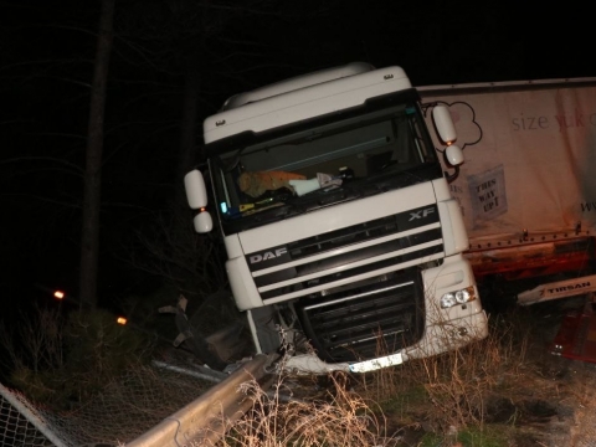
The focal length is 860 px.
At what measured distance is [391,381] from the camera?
7.33 meters

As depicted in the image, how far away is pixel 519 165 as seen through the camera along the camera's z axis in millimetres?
11524

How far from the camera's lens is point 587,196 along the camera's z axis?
1180 centimetres

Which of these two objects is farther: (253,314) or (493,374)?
(253,314)

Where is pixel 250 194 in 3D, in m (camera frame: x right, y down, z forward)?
(-0.46, -0.28, 8.28)

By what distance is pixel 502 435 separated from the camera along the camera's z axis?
598 cm

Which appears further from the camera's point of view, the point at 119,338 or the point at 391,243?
the point at 119,338

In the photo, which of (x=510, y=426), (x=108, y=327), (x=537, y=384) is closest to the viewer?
(x=510, y=426)

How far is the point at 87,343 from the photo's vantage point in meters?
9.72

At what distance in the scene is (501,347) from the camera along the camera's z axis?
25.6 ft

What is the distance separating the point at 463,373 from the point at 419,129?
7.70 feet

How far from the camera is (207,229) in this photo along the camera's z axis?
332 inches

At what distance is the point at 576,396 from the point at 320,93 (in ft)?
11.8

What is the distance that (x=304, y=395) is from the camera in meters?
7.97

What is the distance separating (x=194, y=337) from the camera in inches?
348

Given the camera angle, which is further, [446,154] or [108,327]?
[108,327]

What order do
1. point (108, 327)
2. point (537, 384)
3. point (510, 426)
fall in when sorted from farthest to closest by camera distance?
point (108, 327), point (537, 384), point (510, 426)

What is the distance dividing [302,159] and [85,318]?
135 inches

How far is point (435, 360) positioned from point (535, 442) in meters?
1.67

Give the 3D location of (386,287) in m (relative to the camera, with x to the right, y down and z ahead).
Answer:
(0.82, 0.59, 7.94)

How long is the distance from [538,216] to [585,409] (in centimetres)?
504

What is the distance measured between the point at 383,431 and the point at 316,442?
1.33 metres

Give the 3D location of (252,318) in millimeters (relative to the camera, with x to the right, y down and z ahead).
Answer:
(-449, 942, 8518)
